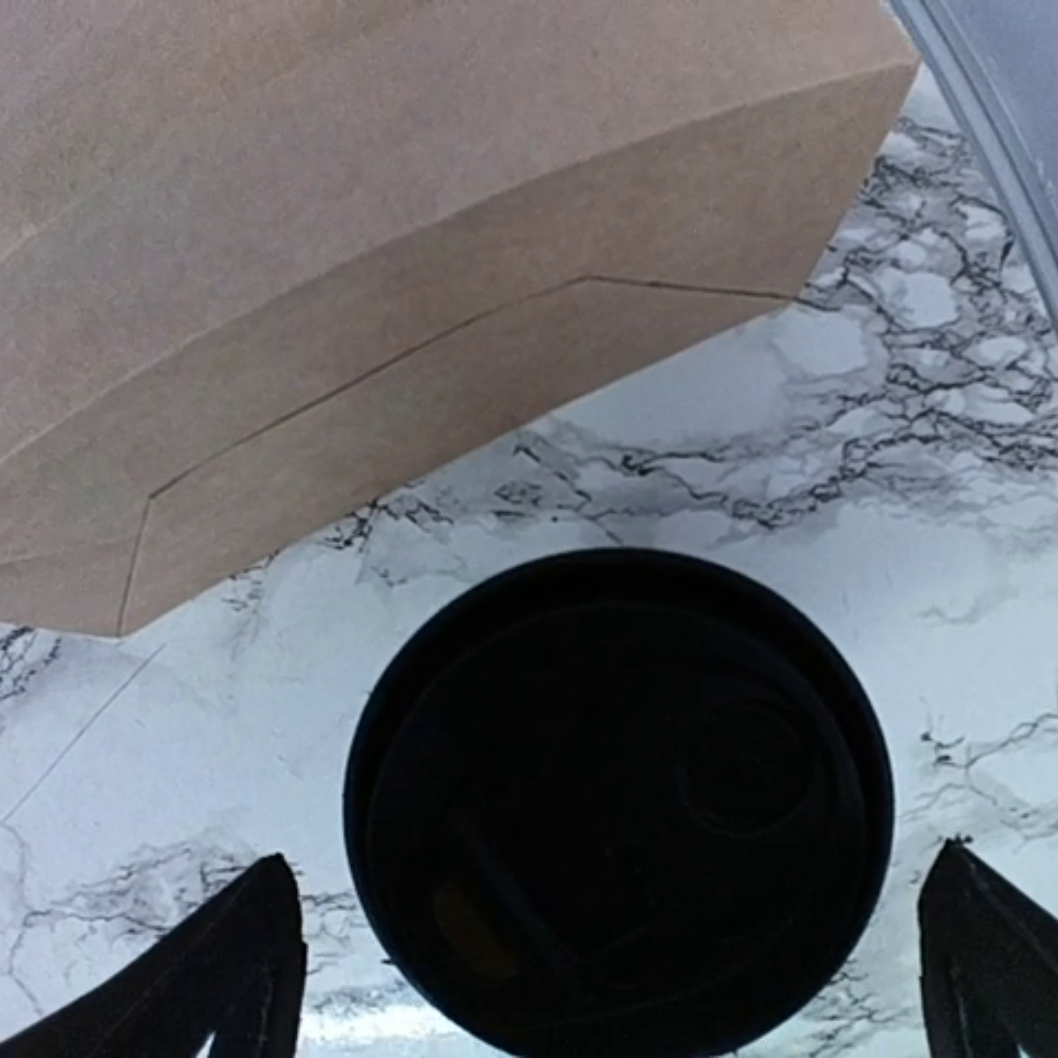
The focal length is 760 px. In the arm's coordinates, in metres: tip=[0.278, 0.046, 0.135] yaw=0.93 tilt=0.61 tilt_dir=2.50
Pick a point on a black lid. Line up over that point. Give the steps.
Black lid: pixel (620, 787)
Spot straight below the gripper: (612, 861)
Offset right in the image ≈ 0.002 m
Offset up in the image ≈ 0.013 m
Image right, in the arm's axes = (cos(yaw), sin(yaw)) = (cos(0.93), sin(0.93)) = (0.598, 0.802)
Image up, in the arm's axes = (-sin(yaw), cos(yaw)) = (-0.802, 0.598)
Move = offset right × image right + offset up × image up = 0.002 × (0.598, 0.802) + 0.013 × (-0.802, 0.598) = (-0.009, 0.009) m
Target = tip + move = (0.278, 0.046) + (-0.009, 0.009) = (0.269, 0.055) m
Length of the move = √((-0.009)² + 0.009²) = 0.013 m
Already lined up (within 0.02 m)? 0.013 < 0.02, so yes
